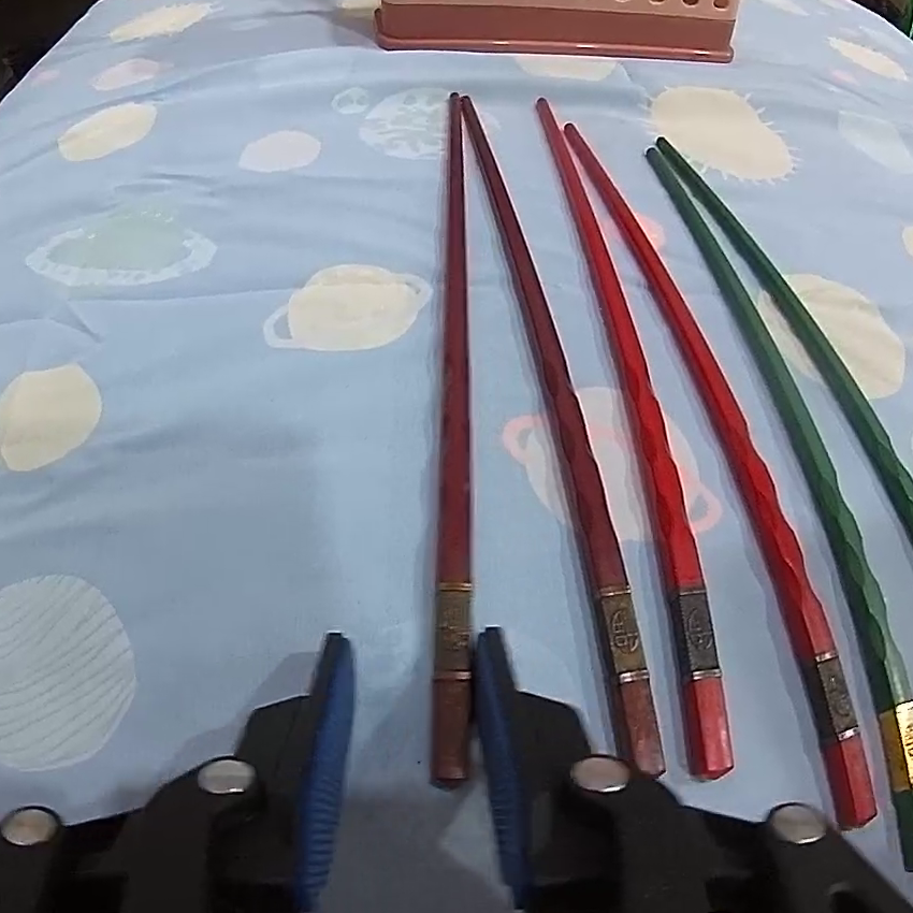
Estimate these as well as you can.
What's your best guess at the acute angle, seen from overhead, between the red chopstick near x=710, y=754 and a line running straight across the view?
around 82°

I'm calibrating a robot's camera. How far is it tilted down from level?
around 59°

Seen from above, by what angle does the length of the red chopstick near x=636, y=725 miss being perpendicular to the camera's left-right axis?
around 14°

